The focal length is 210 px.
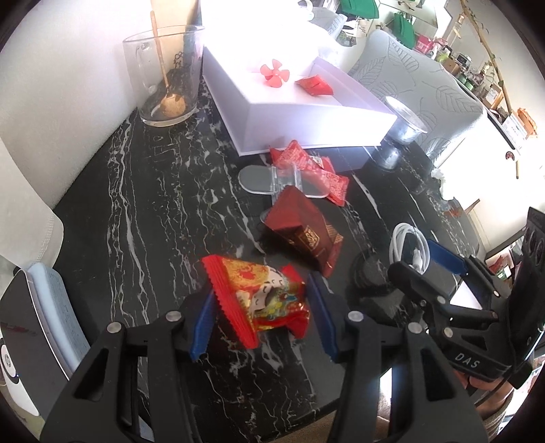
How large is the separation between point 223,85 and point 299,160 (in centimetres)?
12.5

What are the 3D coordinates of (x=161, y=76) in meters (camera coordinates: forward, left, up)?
(0.145, 0.098, 0.135)

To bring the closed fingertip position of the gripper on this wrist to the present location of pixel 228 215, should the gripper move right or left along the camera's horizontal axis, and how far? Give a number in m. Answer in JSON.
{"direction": "left", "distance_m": 0.029}

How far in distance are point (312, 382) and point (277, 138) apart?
21.3 cm

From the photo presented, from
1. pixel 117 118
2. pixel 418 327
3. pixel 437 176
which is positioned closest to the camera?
pixel 418 327

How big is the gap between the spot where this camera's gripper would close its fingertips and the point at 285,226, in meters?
0.034

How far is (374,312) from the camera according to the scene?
144 mm

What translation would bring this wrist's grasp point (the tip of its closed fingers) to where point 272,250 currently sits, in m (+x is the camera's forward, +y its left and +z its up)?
(0.025, -0.006, 0.011)

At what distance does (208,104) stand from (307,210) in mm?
201

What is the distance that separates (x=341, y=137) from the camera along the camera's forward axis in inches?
9.00

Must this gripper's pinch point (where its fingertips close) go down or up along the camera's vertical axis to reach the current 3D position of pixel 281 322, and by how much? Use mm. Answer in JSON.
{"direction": "down", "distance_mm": 22}

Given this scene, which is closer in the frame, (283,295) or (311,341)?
(283,295)

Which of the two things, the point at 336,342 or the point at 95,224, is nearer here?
the point at 336,342

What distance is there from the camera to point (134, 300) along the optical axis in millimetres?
115

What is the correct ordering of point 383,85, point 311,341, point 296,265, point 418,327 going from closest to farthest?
1. point 418,327
2. point 311,341
3. point 296,265
4. point 383,85

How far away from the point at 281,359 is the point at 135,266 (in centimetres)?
12.1

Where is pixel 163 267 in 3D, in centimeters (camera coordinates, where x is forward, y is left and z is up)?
(13.2, 7.2, -3.4)

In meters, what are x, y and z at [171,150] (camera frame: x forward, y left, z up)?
(0.187, 0.094, 0.069)

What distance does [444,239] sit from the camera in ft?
0.684

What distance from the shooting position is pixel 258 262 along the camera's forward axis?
149 millimetres

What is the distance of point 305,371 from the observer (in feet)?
0.371

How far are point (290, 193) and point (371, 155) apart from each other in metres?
0.179

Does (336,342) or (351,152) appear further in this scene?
(351,152)

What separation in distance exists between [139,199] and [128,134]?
102mm

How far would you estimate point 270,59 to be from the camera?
301 millimetres

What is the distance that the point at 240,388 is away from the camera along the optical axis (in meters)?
0.101

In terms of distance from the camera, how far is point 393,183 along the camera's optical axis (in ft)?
0.767
